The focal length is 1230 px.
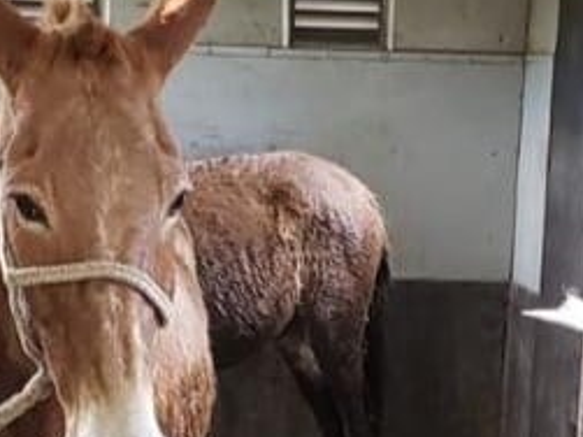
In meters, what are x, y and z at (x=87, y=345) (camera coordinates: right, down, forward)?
(-0.27, 0.16, 1.61)

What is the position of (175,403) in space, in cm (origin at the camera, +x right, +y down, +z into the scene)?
(-23, 36, 243)

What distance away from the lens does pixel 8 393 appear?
2.05 meters

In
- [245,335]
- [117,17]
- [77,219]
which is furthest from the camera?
[117,17]

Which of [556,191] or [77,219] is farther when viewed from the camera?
[556,191]

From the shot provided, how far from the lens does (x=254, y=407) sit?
534cm

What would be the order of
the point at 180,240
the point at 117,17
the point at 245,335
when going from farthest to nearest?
the point at 117,17, the point at 245,335, the point at 180,240

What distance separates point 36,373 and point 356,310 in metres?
2.62

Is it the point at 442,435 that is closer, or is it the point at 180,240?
the point at 180,240

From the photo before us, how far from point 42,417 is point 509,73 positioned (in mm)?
3696

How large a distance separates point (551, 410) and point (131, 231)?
3483mm

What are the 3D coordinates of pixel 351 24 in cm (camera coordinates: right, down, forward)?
(26, -84, 529)

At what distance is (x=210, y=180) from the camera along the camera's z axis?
4420 mm

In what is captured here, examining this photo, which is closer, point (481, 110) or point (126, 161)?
point (126, 161)

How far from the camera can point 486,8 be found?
5.27 m

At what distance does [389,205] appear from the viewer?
5367mm

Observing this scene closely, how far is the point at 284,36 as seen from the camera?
5234 millimetres

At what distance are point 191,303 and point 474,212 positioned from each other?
2.71 meters

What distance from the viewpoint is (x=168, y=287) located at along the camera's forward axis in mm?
1857

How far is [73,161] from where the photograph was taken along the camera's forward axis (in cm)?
165

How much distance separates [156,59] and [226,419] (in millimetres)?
3638

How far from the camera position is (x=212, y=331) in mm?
4204

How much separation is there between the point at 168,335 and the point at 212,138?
296 cm
